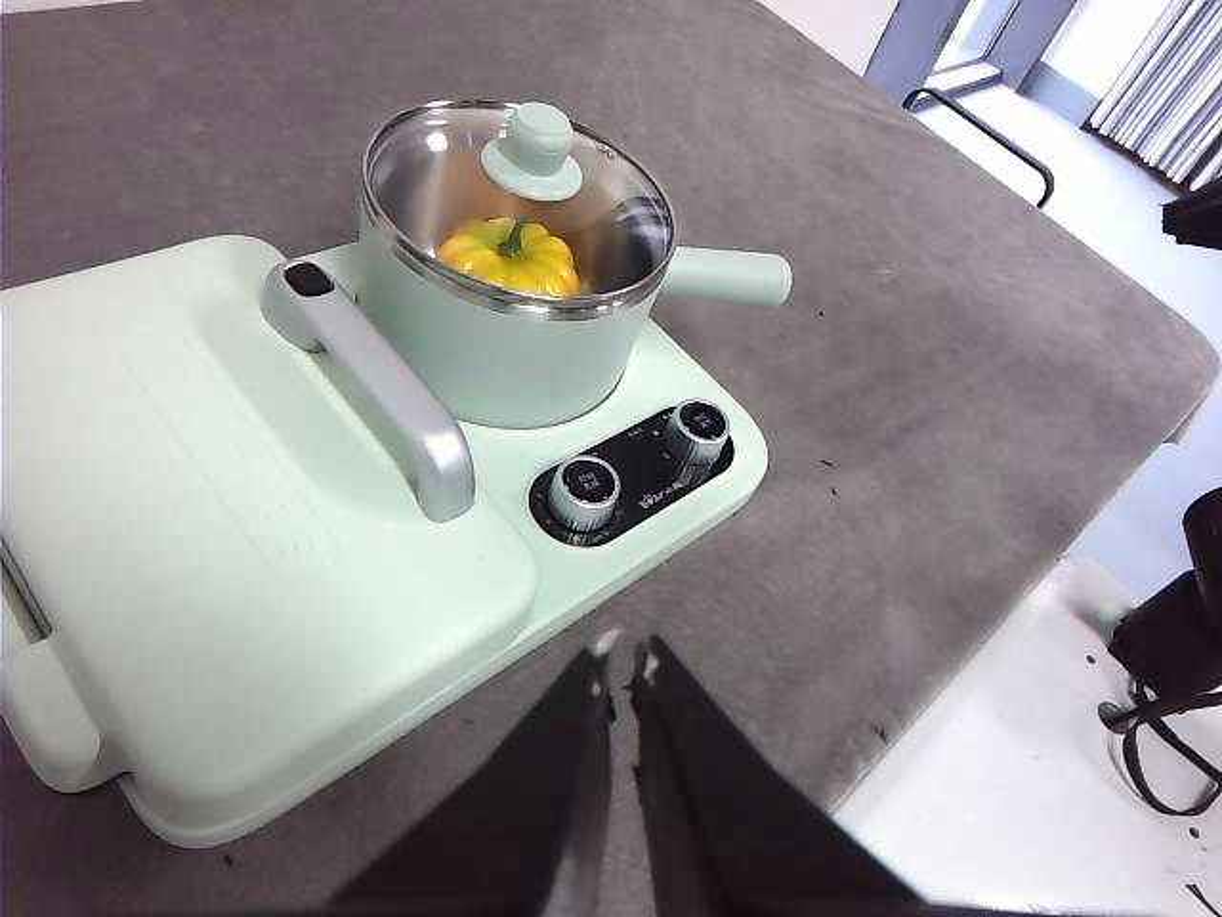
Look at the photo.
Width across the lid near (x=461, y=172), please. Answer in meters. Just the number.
0.099
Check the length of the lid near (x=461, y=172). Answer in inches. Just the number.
6.2
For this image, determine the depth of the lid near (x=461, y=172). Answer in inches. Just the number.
16.8
